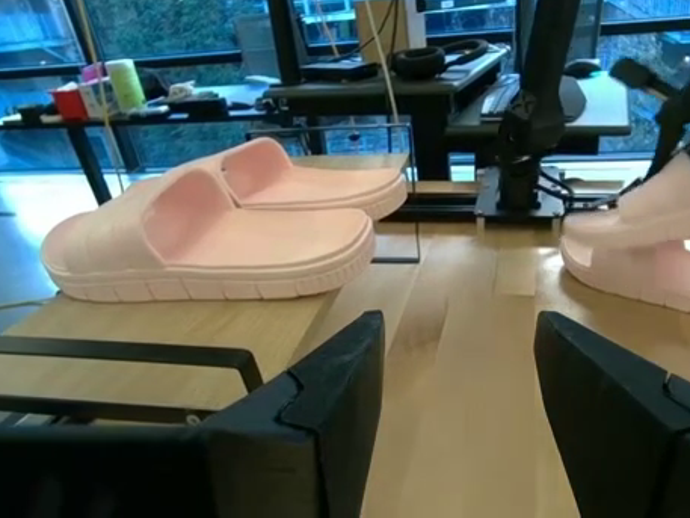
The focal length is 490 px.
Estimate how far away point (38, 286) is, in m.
2.633
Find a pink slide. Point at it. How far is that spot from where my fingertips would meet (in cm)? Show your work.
Where the fingertips would meet: at (463, 336), depth ≈ 11.0 cm
Pink slide: at (166, 245), depth ≈ 31.7 cm
Forward = object depth − fingertip depth = 31.7 − 11.0 = 20.7 cm
Right of the fingertips ≈ -17.3 cm
Down from the fingertips ≈ -2.3 cm
Straight-line distance = √(forward² + right² + down²) = √(20.7² + (-17.3)² + (-2.3)²) = 27.1 cm
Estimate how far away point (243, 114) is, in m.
2.079
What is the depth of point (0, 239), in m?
3.228
